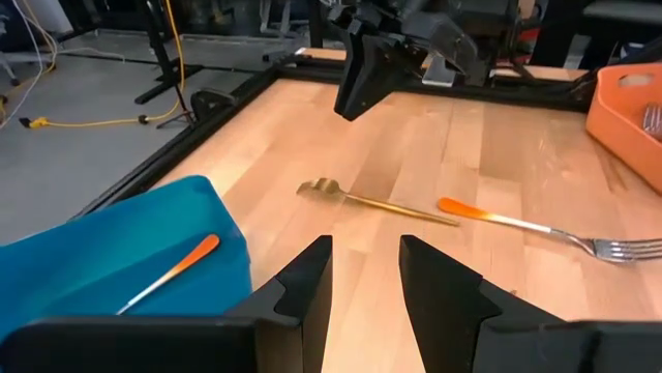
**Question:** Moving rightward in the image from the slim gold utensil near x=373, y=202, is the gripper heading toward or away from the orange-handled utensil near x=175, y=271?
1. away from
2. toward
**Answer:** 1

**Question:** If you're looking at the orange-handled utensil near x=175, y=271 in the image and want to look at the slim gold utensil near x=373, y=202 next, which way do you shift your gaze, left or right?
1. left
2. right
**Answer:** 2

